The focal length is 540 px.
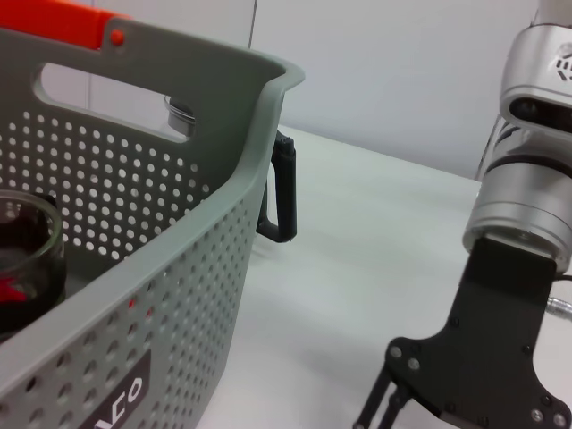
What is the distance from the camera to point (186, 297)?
0.687 feet

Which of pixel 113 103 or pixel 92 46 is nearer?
pixel 92 46

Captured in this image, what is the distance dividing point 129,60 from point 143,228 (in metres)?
0.11

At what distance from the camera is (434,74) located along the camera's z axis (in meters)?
0.77

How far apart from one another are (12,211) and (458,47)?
24.97 inches

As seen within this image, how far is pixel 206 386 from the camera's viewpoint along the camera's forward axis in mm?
288

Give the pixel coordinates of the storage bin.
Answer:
(224, 224)

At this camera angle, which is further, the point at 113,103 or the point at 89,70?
the point at 113,103

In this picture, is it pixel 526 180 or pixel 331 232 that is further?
pixel 331 232

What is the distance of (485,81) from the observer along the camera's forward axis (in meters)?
0.76

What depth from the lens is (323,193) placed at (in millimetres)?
638

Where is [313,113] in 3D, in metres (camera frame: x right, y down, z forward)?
(0.051, -0.162, 0.844)

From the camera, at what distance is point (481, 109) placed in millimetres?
770

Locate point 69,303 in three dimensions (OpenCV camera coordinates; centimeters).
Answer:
(-5.1, 2.1, 13.2)

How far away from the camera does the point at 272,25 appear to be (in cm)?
81.0

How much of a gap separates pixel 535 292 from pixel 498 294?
1.8 centimetres

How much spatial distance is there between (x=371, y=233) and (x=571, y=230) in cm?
28.4

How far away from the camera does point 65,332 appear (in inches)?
4.84
